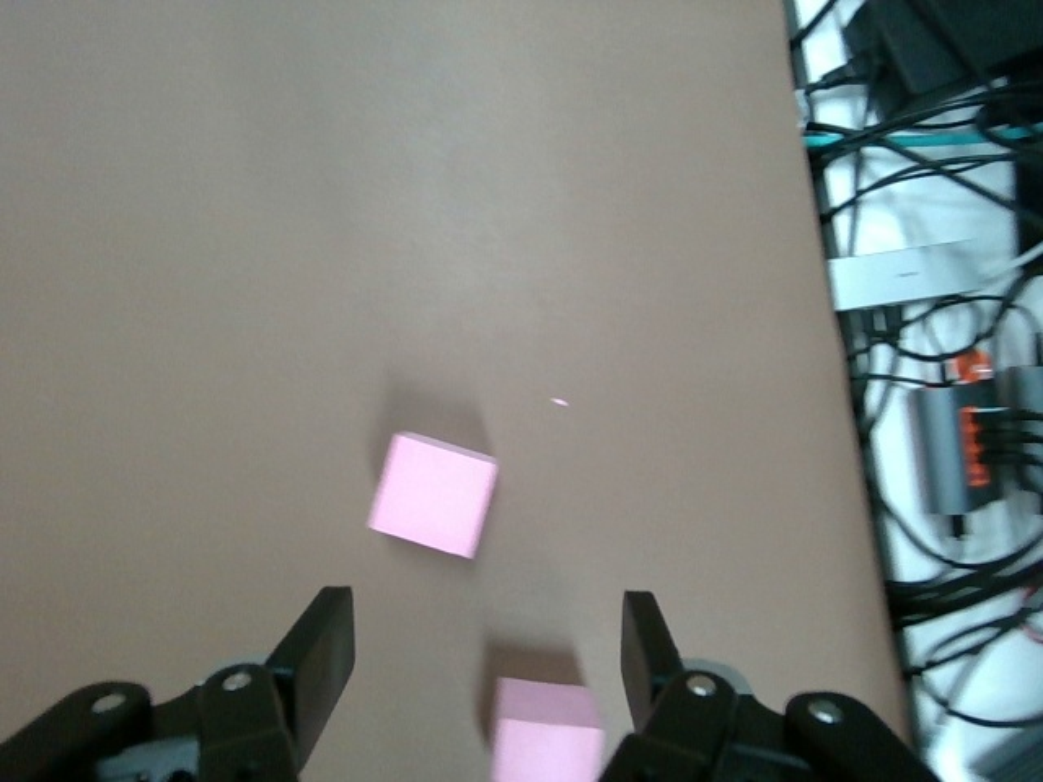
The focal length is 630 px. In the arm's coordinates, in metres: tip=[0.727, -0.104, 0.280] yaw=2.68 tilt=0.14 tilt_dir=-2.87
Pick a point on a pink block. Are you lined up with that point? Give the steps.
Pink block: at (435, 484)
Where the gripper would land: (472, 503)
Offset right in the picture: about -0.023 m
Offset up in the picture: about 0.012 m
Picture right, in the arm's axes = (cos(yaw), sin(yaw)) = (cos(2.68), sin(2.68)) = (-0.895, 0.445)
Picture up, in the arm's axes = (-sin(yaw), cos(yaw)) = (-0.445, -0.895)
Move = offset right * picture right + offset up * picture up = -0.023 * (-0.895, 0.445) + 0.012 * (-0.445, -0.895) = (0.015, -0.021) m
Goal = tip + move = (0.727, -0.104) + (0.015, -0.021) = (0.742, -0.125) m
Distance to move = sqrt(0.015^2 + (-0.021)^2) = 0.026 m
Lined up (within 0.02 m)? 0.026 >= 0.02, so no
